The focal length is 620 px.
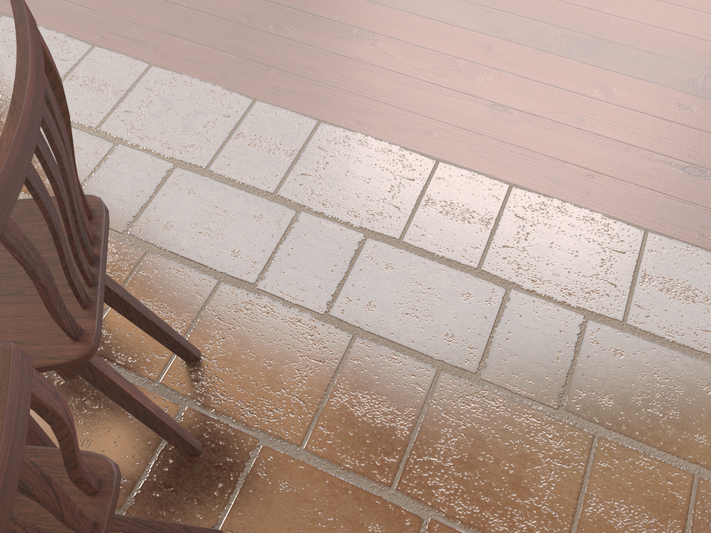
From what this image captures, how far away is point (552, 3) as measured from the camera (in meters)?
2.91

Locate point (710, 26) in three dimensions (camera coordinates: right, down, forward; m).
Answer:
(1.63, -1.10, 2.83)

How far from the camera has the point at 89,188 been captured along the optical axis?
2.37 metres

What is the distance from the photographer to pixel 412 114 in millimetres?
2561

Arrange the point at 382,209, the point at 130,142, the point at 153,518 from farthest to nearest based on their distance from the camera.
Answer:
the point at 130,142 > the point at 382,209 > the point at 153,518

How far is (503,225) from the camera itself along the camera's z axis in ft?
7.51

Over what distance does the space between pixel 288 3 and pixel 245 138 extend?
85cm

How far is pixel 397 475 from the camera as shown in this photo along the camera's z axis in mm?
1847

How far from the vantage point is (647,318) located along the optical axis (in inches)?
82.8

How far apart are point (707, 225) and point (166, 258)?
200 cm

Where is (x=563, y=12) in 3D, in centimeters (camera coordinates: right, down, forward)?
(97, -119, 288)

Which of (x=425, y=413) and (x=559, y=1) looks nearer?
(x=425, y=413)

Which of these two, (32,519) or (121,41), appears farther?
(121,41)

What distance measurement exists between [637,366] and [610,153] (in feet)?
2.95

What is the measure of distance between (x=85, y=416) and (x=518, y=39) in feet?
7.68

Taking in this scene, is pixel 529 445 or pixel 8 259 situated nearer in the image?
pixel 8 259

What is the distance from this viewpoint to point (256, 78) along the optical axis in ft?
8.74

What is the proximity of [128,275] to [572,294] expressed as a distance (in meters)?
1.56

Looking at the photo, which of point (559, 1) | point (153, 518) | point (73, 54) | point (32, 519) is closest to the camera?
point (32, 519)

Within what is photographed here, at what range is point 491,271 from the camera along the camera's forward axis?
2195mm

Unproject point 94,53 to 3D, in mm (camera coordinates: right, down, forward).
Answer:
(-1161, -951, 2741)

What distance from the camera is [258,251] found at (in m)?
2.23

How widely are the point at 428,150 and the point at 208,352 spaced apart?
1160 mm
